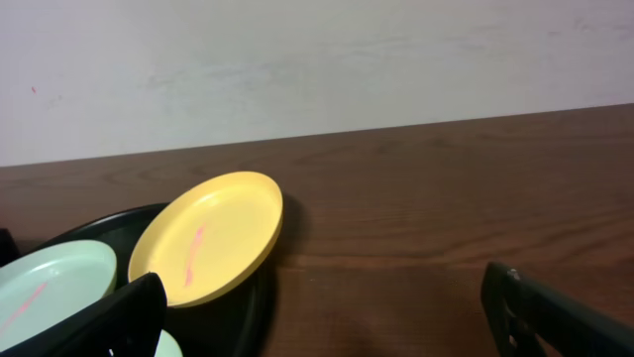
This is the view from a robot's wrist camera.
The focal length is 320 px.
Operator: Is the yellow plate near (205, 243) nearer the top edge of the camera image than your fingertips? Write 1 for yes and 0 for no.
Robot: 1
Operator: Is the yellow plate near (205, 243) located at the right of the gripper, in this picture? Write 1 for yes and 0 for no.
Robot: 0
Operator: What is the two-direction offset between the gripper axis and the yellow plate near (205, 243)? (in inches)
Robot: left 4.9 in, then down 5.9 in
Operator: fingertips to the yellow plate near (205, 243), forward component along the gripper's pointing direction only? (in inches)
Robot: 9.0 in
